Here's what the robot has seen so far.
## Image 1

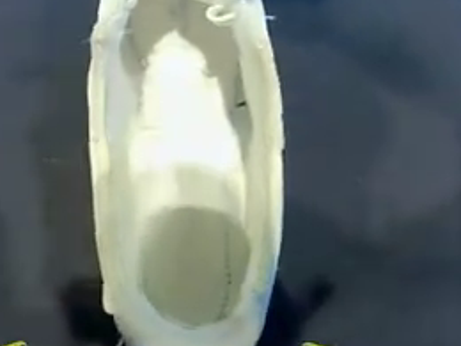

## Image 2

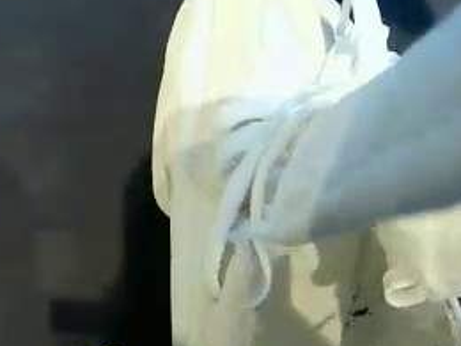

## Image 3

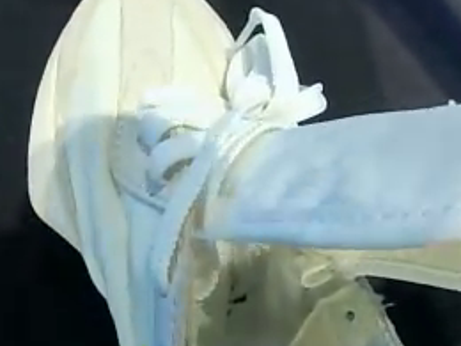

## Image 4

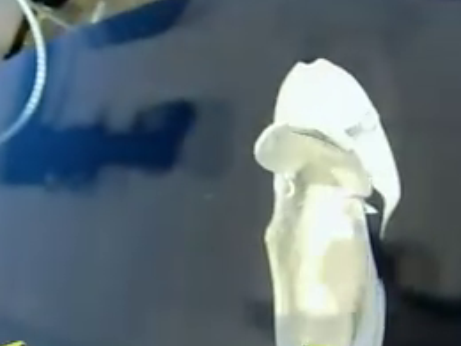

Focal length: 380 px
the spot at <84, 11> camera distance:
190.8cm
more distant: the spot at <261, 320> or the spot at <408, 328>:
the spot at <261, 320>
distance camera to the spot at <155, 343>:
38.3cm
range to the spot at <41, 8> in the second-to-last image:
21.8cm
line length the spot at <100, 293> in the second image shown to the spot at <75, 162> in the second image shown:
6.6cm
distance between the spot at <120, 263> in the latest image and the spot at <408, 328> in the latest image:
33.0cm
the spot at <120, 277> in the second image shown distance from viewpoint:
16.5cm
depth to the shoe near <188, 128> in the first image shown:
21.7cm
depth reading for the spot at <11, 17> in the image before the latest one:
21.1cm
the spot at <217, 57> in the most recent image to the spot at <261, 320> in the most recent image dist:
30.4cm
